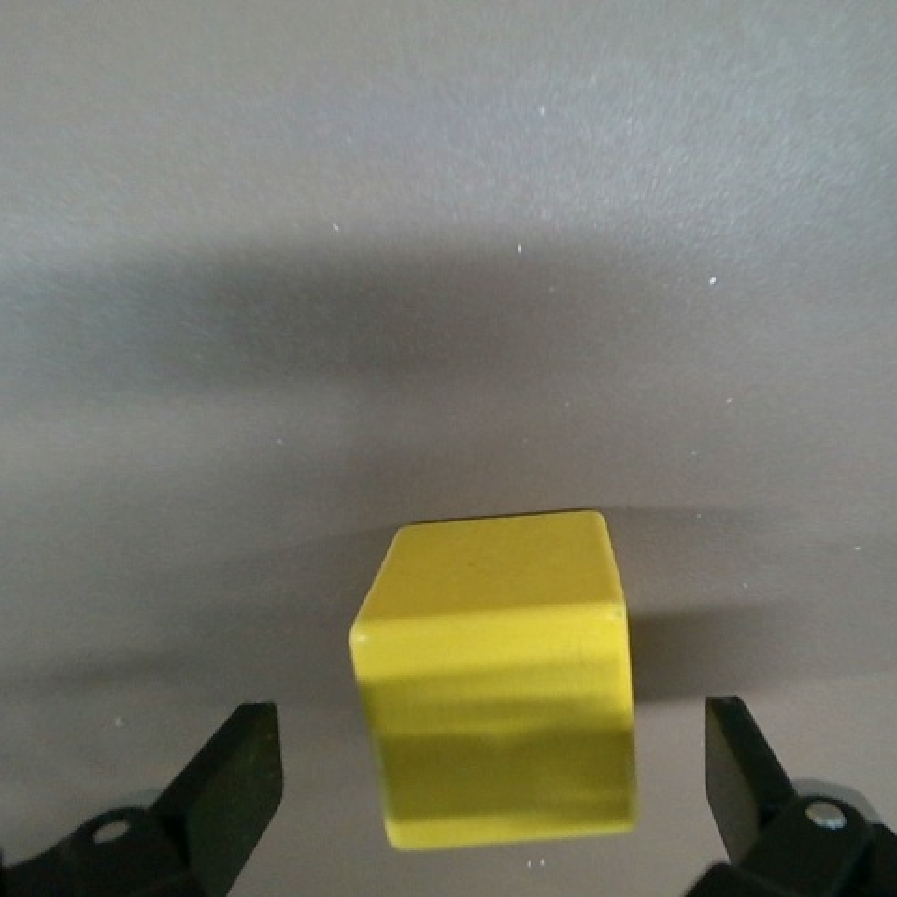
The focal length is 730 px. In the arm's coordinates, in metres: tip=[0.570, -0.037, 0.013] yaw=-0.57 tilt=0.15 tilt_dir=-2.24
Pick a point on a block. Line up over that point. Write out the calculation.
Block: pixel (499, 690)
Spot straight below the gripper: (493, 714)
Offset right in the picture ~ 0.004 m
Offset up in the picture ~ 0.022 m
Picture right, in the arm's axes = (cos(yaw), sin(yaw)) = (cos(-0.57), sin(-0.57)) = (0.842, -0.540)
Picture up, in the arm's axes = (-sin(yaw), cos(yaw)) = (0.540, 0.842)
Move = offset right * picture right + offset up * picture up = 0.004 * (0.842, -0.540) + 0.022 * (0.540, 0.842) = (0.015, 0.016) m
Goal = tip + move = (0.570, -0.037) + (0.015, 0.016) = (0.585, -0.021) m
Distance to move = sqrt(0.015**2 + 0.016**2) = 0.022 m
Already lined up (within 0.02 m)? 0.022 >= 0.02, so no
